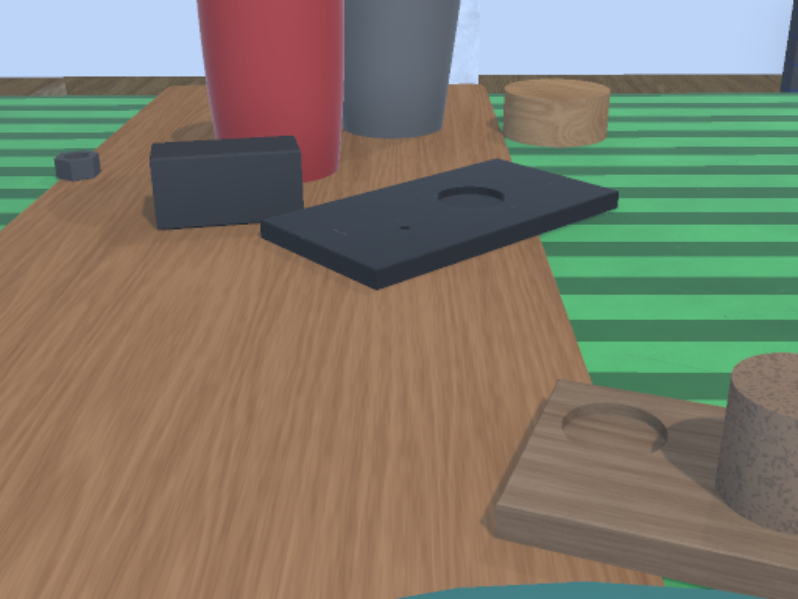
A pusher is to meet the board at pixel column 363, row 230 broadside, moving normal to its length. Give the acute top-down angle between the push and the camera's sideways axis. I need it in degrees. 49
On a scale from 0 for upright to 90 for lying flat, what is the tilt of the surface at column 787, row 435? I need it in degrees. 0
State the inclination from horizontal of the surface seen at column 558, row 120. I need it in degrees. 90
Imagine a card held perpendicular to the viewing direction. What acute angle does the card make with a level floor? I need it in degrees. 66
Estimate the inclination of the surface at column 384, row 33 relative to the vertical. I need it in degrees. 8
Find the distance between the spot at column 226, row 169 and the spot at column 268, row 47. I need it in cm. 7
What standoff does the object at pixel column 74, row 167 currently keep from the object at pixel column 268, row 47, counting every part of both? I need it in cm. 6
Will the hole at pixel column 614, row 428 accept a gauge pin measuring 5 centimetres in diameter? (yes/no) no
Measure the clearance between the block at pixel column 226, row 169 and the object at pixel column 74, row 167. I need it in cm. 7
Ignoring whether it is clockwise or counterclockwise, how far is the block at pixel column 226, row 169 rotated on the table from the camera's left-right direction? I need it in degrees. 11
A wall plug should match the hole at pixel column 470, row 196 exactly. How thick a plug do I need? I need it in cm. 3
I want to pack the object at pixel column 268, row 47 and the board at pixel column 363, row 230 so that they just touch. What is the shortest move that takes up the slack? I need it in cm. 5
